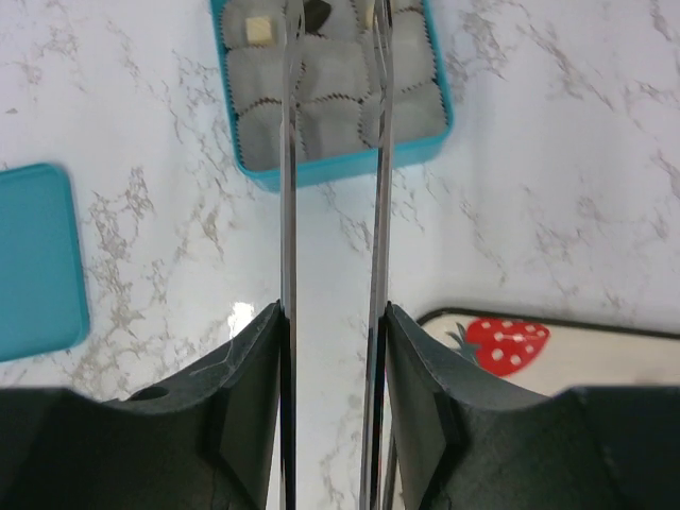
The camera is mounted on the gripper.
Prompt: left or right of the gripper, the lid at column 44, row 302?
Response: left

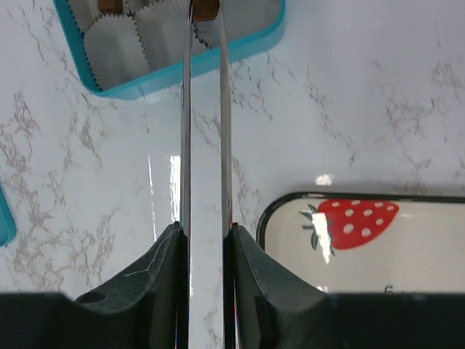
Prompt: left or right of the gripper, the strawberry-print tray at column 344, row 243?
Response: right

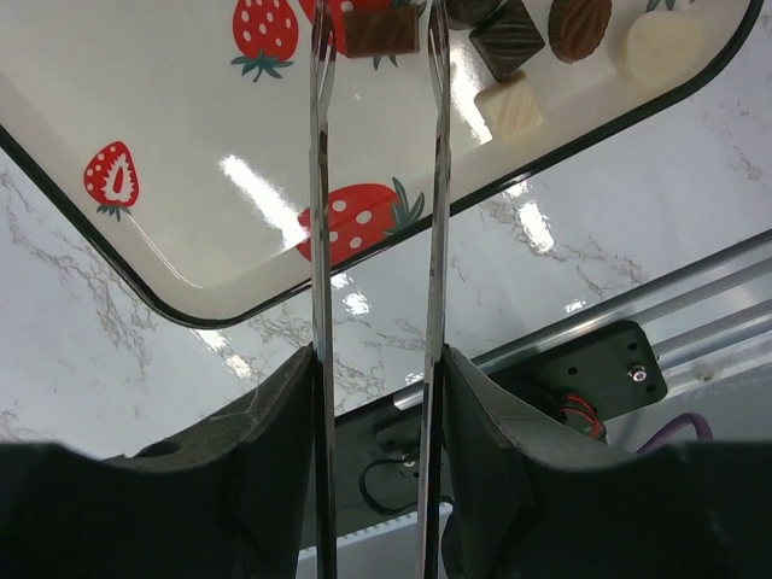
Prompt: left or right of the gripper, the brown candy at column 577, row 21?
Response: right

